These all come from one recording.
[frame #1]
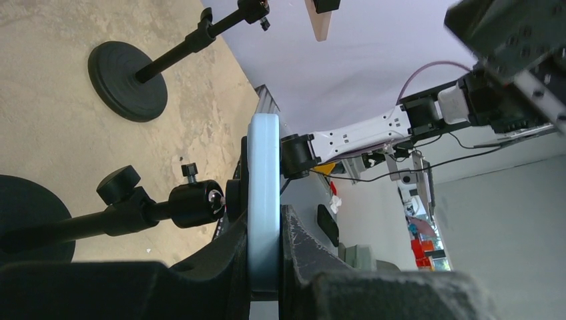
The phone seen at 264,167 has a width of 1.2 cm.
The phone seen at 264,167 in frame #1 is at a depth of 11.3 cm.
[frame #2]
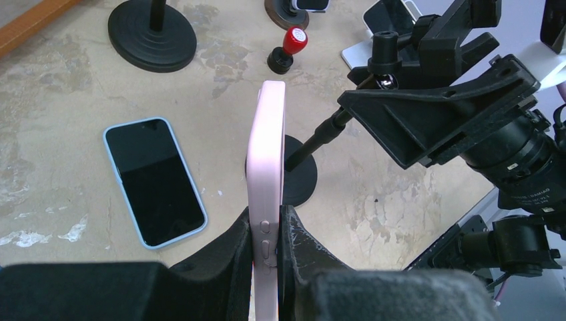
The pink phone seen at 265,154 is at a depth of 9.7 cm.
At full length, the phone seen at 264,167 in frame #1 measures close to 6.8 cm.
